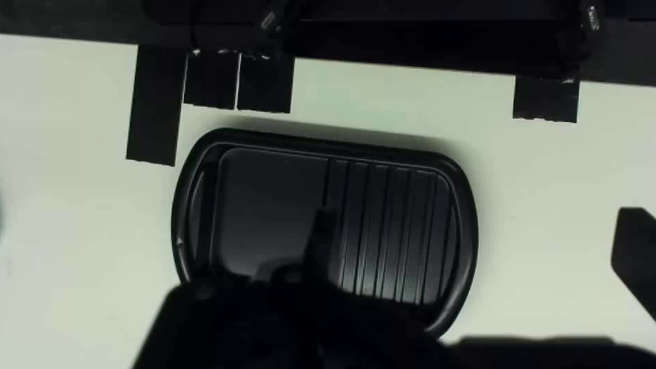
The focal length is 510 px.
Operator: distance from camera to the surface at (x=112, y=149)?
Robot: 500 millimeters
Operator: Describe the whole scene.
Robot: A black tray, smooth on one side and ridged on the other, lies on a pale surface. Dark equipment runs along the top of the view, with strips that look like black tape below it. Blurry dark parts of a gripper cover the bottom of the view and part of the tray.
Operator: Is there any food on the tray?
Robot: No, none is visible.
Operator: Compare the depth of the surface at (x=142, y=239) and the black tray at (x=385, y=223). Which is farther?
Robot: The surface at (x=142, y=239)
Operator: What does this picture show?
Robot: A black tray with rounded corners and a partly ridged surface sits on a pale surface, with dark gripper parts in front of it.
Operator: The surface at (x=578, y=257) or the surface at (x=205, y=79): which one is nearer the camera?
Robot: The surface at (x=578, y=257)
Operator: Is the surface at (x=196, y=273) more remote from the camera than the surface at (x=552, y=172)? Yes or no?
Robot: Yes
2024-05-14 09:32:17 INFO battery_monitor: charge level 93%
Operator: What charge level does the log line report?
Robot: 93%
